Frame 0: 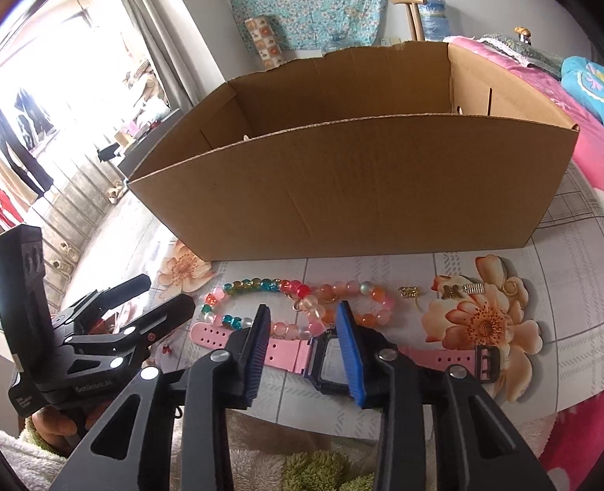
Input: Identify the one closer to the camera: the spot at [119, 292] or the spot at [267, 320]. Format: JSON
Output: {"estimate": "spot at [267, 320]"}
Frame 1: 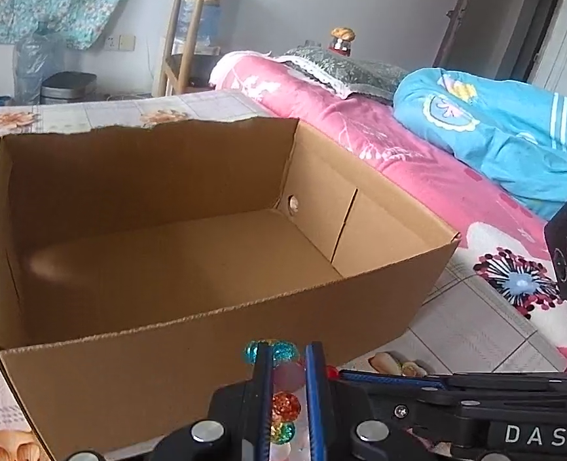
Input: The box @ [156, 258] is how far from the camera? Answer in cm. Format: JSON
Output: {"estimate_cm": 35.2}
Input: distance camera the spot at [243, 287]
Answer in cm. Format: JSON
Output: {"estimate_cm": 35.0}
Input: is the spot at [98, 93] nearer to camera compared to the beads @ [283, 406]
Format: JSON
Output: {"estimate": false}
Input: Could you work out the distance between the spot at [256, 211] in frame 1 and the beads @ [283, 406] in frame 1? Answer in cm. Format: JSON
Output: {"estimate_cm": 35.6}
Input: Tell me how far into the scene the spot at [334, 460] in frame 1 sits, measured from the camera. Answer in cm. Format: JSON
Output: {"estimate_cm": 7.2}
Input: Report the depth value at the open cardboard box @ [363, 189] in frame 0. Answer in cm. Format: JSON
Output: {"estimate_cm": 12.0}
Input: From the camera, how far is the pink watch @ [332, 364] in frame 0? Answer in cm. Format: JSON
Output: {"estimate_cm": 12.7}
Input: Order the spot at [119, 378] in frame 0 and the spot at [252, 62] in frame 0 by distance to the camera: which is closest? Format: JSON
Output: {"estimate": "spot at [119, 378] in frame 0"}
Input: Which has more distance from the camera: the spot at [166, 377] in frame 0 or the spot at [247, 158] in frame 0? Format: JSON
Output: {"estimate": "spot at [247, 158] in frame 0"}
